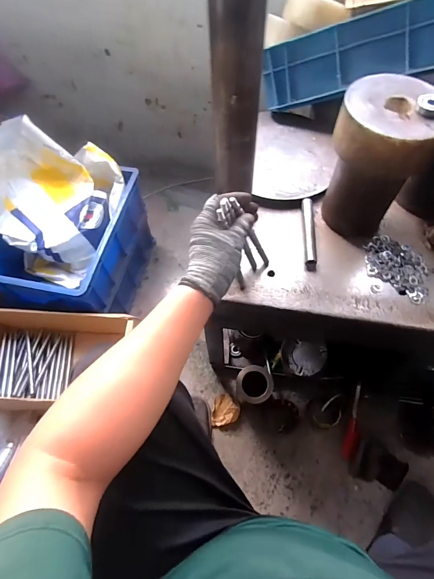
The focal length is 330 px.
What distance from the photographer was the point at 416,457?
820mm

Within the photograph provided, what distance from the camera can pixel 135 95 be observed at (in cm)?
108.6

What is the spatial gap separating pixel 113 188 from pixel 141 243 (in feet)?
0.698

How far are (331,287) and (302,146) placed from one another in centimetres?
33.0

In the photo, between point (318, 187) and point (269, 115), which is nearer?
point (318, 187)

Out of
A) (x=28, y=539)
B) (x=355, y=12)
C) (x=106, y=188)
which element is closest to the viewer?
(x=28, y=539)

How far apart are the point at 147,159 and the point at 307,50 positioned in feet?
2.466

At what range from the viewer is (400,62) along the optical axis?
59.8 centimetres

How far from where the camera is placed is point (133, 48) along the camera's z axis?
98.8cm

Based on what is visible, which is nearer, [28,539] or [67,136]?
[28,539]

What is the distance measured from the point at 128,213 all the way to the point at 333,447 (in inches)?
31.74

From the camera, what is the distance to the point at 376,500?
781 millimetres

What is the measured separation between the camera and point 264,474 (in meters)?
0.820

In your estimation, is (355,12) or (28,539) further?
(355,12)

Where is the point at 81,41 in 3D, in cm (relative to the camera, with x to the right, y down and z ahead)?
(-40.0, -73.6, 98.9)

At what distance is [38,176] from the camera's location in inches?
35.35

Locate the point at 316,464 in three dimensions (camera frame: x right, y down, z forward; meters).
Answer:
(0.250, 0.435, 0.822)

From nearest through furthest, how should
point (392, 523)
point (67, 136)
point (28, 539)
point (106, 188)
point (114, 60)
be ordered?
point (28, 539) < point (392, 523) < point (106, 188) < point (114, 60) < point (67, 136)

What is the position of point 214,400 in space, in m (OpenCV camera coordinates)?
(-0.005, 0.294, 0.891)

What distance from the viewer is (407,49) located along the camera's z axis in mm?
586

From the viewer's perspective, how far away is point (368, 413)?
0.880 m

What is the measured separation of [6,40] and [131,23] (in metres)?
0.391

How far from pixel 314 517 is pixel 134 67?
1334 mm
